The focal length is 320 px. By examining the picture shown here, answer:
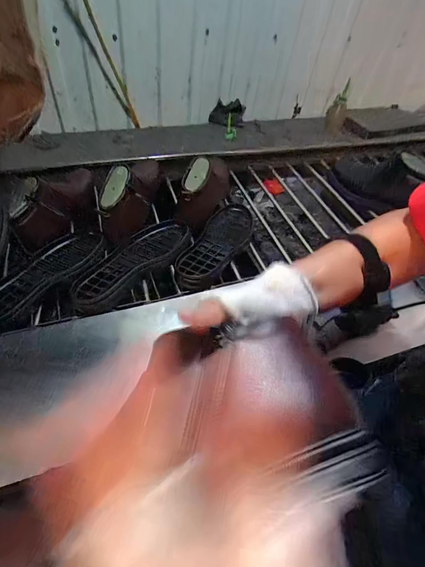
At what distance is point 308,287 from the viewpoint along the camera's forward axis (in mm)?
326

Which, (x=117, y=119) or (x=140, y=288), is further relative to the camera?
(x=117, y=119)

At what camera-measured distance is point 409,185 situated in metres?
0.78

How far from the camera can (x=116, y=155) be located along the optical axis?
99.3 centimetres

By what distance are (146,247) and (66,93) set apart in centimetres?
58.7

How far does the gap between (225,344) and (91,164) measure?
733 mm

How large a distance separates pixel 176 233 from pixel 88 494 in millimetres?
623

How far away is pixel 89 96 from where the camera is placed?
94.2 cm

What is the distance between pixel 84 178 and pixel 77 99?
313mm

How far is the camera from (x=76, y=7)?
775 millimetres

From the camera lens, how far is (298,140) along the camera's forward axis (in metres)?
1.16

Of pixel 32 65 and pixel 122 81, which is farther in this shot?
pixel 122 81

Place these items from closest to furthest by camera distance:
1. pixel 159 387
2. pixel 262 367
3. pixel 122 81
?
pixel 159 387 → pixel 262 367 → pixel 122 81

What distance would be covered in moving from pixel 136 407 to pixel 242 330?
0.09 metres

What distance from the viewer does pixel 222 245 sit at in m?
0.70

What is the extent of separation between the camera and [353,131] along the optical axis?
1.00 m

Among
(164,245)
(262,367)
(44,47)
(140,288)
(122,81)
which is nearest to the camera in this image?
(262,367)

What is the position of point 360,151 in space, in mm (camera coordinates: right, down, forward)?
(476, -426, 1027)

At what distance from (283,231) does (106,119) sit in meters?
0.65

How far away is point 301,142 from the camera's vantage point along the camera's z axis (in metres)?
1.18

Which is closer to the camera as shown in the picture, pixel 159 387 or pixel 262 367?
pixel 159 387

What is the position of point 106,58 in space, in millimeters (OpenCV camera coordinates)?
(-294, -626, 886)

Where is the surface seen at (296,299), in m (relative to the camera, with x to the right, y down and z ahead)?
(0.084, 0.016, 0.317)
